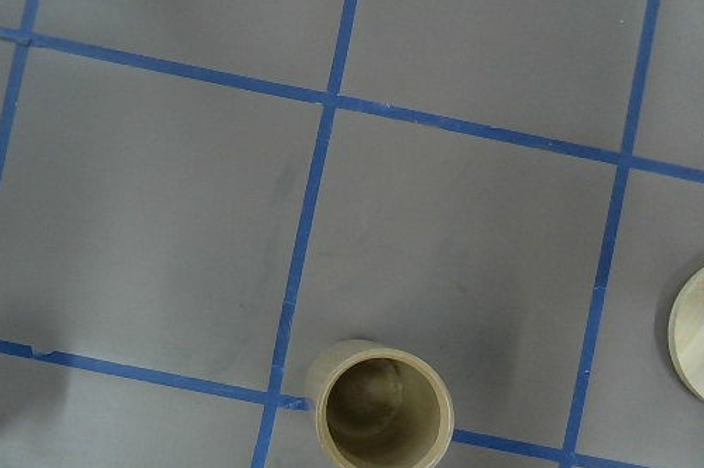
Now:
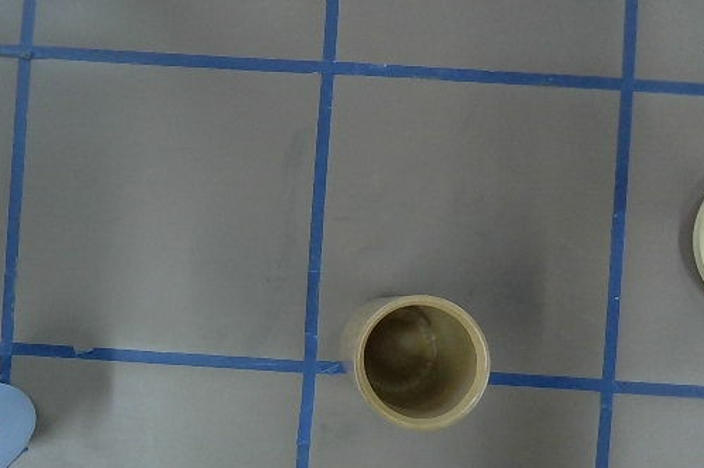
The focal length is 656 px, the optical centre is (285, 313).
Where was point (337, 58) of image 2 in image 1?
[342, 92]
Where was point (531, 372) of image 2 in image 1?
[492, 434]
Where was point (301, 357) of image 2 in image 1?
[264, 388]
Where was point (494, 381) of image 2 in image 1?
[455, 438]
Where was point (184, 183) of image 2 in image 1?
[168, 196]
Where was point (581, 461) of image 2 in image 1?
out of view
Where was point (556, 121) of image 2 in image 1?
[550, 187]
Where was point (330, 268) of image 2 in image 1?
[306, 302]
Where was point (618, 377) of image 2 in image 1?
[578, 449]
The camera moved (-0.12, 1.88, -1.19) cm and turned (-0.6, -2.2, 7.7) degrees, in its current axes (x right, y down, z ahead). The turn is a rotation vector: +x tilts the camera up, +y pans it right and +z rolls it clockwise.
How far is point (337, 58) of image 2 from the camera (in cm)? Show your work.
In image 1: (342, 92)
Lens distortion: small
Without the rotation = (342, 92) rotated by (0.6, 2.2, -7.7) degrees = (337, 76)
Parallax in y = 76 - 58 = 18 px
Pixels from centre = 76 - 313 = -237 px
Depth = (focal length * move down - pixels from centre * move ahead) / parallax = (656 * 1.88 - (-237) * (-1.19)) / 18 = (1233.28 - 282.03) / 18 = 951.25 / 18 = 52.8 cm
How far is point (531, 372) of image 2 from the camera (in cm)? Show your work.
In image 1: (492, 434)
Lens distortion: small
Without the rotation = (492, 434) rotated by (0.6, 2.2, -7.7) degrees = (534, 398)
Parallax in y = 398 - 372 = 26 px
Pixels from centre = 398 - 313 = 85 px
Depth = (focal length * move down - pixels from centre * move ahead) / parallax = (656 * 1.88 - 85 * (-1.19)) / 26 = (1233.28 - (-101.15)) / 26 = 1334.43 / 26 = 51.3 cm
